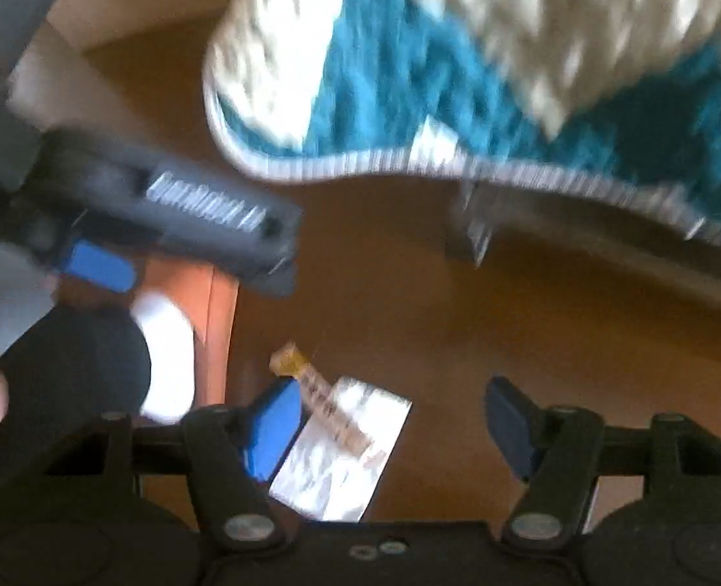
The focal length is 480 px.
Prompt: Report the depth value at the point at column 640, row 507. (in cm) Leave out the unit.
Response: 6

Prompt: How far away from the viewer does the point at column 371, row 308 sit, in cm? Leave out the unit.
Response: 50

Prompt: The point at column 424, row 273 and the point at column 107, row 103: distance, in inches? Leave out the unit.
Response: 28

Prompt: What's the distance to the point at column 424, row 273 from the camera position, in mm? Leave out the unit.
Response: 493

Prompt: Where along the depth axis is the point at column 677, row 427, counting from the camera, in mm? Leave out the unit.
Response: 77

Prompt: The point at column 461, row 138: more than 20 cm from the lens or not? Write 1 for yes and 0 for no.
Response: 1

